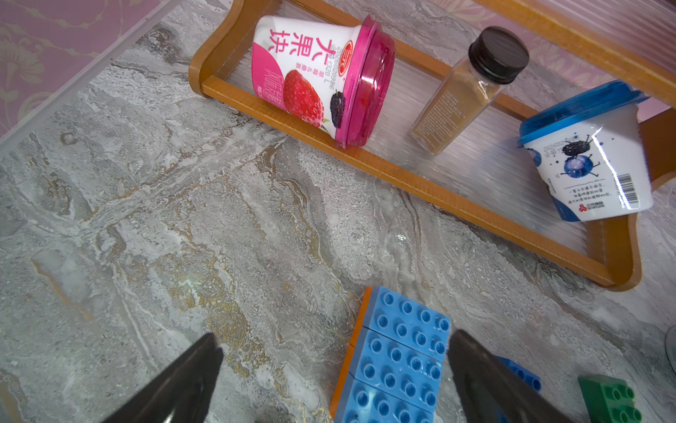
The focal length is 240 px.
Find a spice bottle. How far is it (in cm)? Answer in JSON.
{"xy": [496, 59], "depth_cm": 17.4}
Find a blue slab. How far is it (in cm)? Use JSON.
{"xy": [398, 318], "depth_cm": 18.4}
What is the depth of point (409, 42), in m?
0.350
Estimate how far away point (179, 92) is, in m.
0.251
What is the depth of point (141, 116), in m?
0.235
